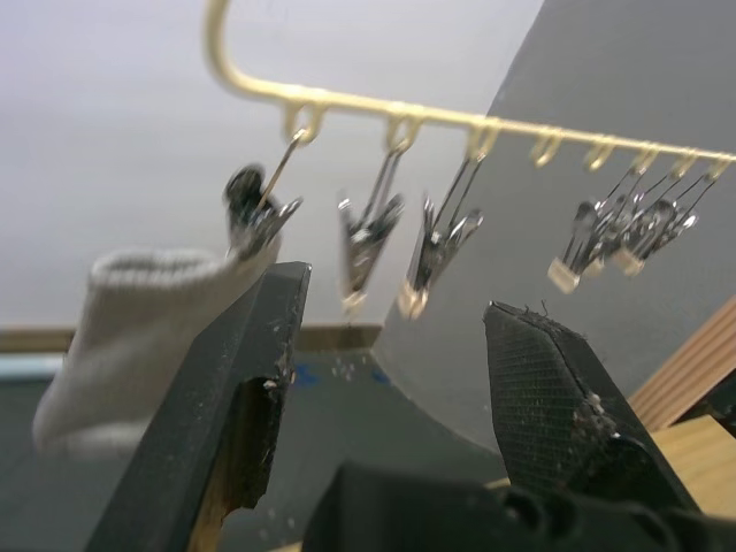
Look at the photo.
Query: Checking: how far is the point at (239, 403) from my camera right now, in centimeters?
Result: 6.4 cm
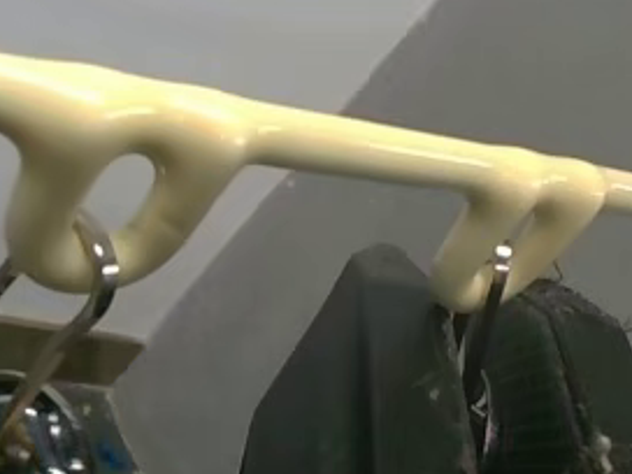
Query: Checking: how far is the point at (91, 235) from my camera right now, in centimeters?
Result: 7.9 cm
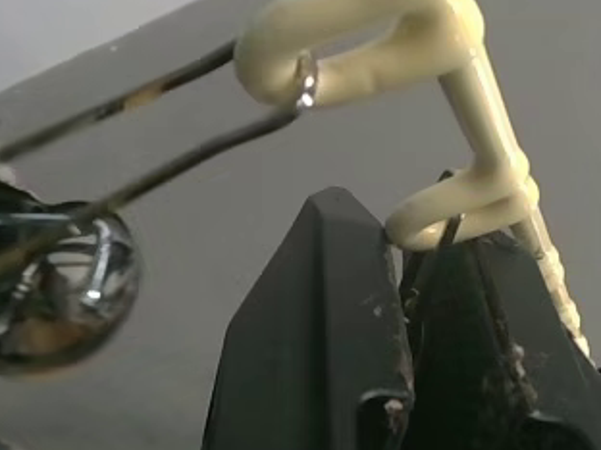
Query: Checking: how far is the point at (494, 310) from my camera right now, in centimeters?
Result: 7.2 cm
